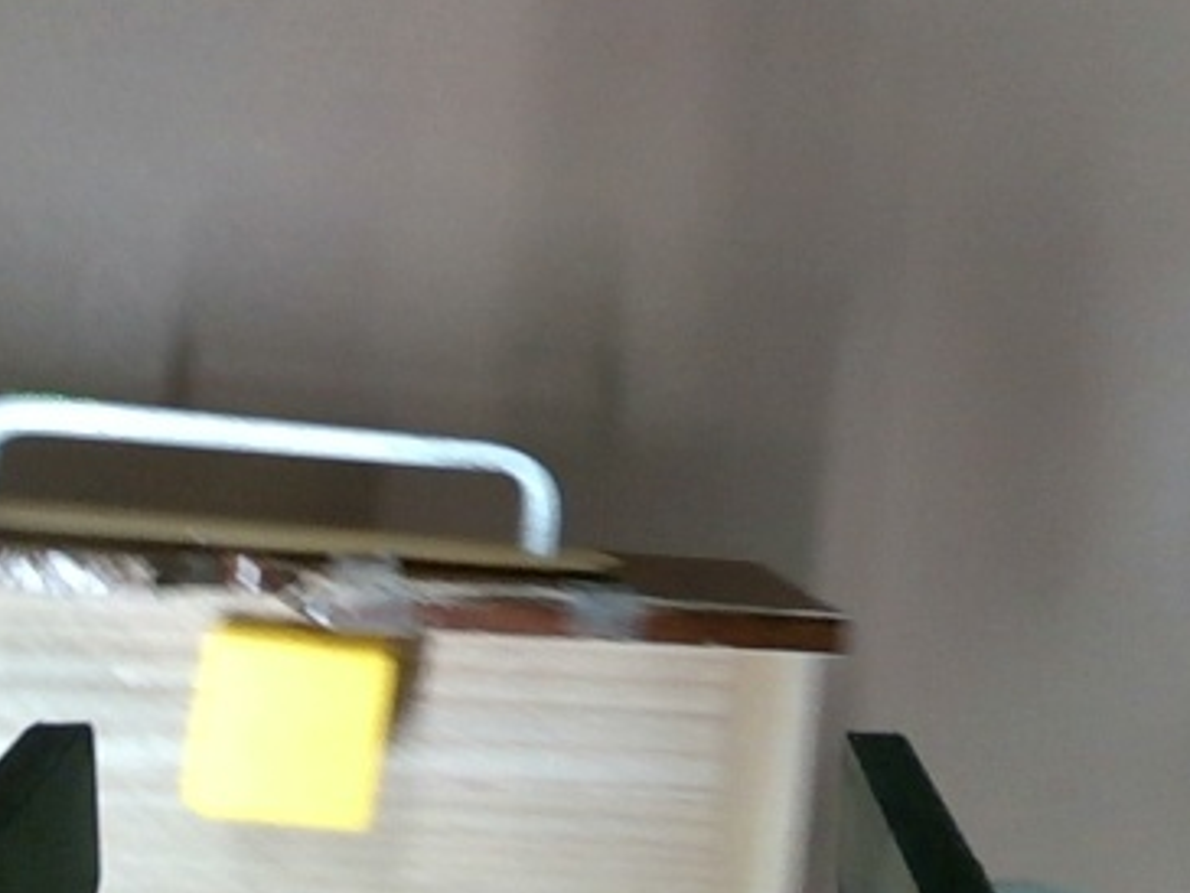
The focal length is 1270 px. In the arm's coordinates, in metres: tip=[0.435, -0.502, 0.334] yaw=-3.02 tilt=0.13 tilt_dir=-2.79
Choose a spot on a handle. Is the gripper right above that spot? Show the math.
Handle: pixel (1, 418)
Going straight down, the gripper lands at: (420, 392)
Error right in the image: about -0.149 m
Error up in the image: about 0.002 m
Image right, in the arm's axes = (cos(yaw), sin(yaw)) = (cos(-3.02), sin(-3.02)) = (-0.993, -0.121)
Image up, in the arm's axes = (-sin(yaw), cos(yaw)) = (0.121, -0.993)
Move = error right * image right + error up * image up = -0.149 * (-0.993, -0.121) + 0.002 * (0.121, -0.993) = (0.148, 0.016) m
Goal = tip + move = (0.435, -0.502) + (0.148, 0.016) = (0.583, -0.486) m
Length of the move = sqrt(0.148^2 + 0.016^2) = 0.149 m
Lined up (within 0.02 m)? 0.149 >= 0.02, so no
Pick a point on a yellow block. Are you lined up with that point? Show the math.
Yellow block: pixel (291, 702)
Going straight down, the gripper lands at: (420, 392)
Error right in the image: about -0.040 m
Error up in the image: about -0.061 m
Image right, in the arm's axes = (cos(yaw), sin(yaw)) = (cos(-3.02), sin(-3.02)) = (-0.993, -0.121)
Image up, in the arm's axes = (-sin(yaw), cos(yaw)) = (0.121, -0.993)
Move = error right * image right + error up * image up = -0.040 * (-0.993, -0.121) + (-0.061) * (0.121, -0.993) = (0.032, 0.065) m
Goal = tip + move = (0.435, -0.502) + (0.032, 0.065) = (0.467, -0.437) m
Length of the move = sqrt(0.032^2 + 0.065^2) = 0.072 m
Lined up (within 0.02 m)? 0.072 >= 0.02, so no
